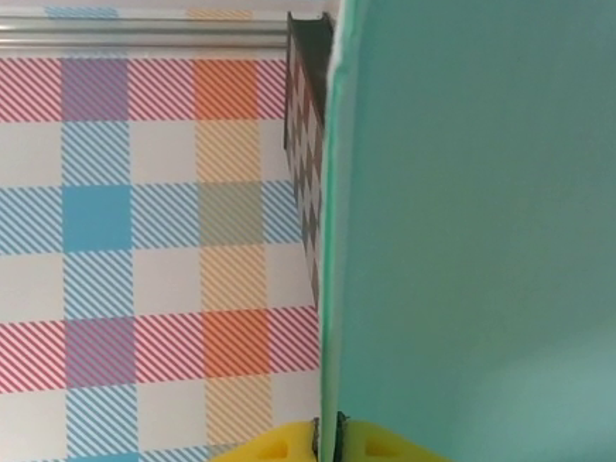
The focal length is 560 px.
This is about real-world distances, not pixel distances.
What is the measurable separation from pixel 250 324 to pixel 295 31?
1.233ft

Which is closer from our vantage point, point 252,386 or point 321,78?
point 321,78

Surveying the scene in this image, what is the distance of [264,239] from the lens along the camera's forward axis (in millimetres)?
764

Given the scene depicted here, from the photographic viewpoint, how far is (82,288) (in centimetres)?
72.3

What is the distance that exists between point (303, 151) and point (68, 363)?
41.4cm

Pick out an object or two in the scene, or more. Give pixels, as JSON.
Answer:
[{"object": "upright mint wall", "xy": [536, 215]}]

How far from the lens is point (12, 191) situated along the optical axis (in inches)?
28.52

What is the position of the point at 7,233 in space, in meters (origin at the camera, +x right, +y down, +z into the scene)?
(-0.386, 0.004, 0.717)

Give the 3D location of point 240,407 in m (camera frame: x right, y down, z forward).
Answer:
(-0.089, 0.235, 0.734)

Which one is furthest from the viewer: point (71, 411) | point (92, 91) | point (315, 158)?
point (92, 91)

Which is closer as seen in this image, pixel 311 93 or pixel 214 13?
pixel 311 93

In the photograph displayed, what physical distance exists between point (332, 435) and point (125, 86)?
76.6 centimetres

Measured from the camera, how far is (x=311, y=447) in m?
0.078

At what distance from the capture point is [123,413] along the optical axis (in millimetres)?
712

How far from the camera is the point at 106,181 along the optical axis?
743 mm

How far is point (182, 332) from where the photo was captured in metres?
0.734

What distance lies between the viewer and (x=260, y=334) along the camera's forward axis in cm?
74.8

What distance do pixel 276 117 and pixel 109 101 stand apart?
0.226 m
